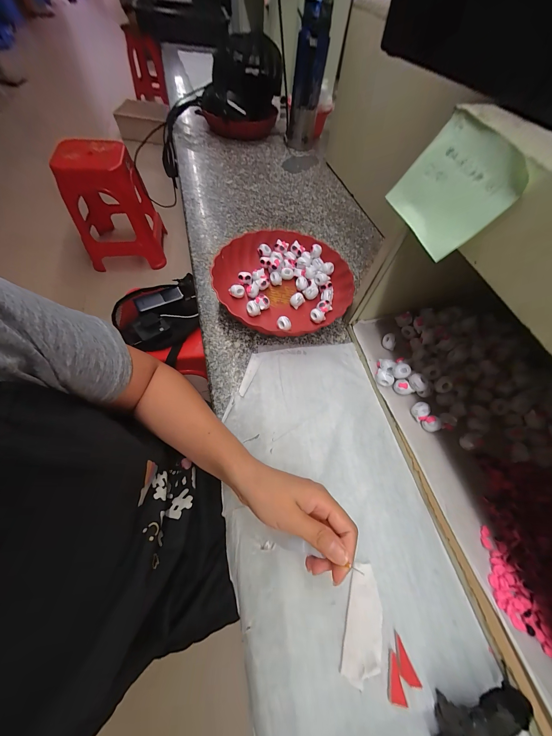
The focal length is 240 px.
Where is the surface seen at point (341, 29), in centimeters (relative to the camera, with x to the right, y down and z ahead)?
(16.6, -85.3, 60.9)

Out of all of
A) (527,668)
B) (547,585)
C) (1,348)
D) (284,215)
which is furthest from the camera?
(284,215)

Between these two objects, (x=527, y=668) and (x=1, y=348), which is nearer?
(x=1, y=348)

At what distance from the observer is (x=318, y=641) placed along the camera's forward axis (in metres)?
0.239

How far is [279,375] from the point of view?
14.44 inches

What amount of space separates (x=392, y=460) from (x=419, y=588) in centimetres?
13.1

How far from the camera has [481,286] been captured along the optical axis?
14.34 inches

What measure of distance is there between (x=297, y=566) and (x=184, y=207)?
71.2cm

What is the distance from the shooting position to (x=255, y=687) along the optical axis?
0.221m

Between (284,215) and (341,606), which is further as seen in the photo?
(284,215)

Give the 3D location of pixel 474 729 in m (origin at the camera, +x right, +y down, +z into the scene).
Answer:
(0.169, 0.309, 0.206)

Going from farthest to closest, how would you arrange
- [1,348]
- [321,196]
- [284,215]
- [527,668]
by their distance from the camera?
[321,196] > [284,215] > [527,668] > [1,348]

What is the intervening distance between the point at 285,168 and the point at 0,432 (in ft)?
2.928

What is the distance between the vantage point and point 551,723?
20.6 centimetres

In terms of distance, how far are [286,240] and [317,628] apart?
57.3cm

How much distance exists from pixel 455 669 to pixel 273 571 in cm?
19.8

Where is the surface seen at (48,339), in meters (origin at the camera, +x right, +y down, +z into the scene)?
(-0.179, -0.022, 0.190)

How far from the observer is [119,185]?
136.5 cm

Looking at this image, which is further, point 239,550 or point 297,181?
point 297,181

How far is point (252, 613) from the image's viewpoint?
0.245m

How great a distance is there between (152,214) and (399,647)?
7.492 feet

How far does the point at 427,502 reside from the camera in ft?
0.984

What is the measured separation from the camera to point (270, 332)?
37.4 centimetres
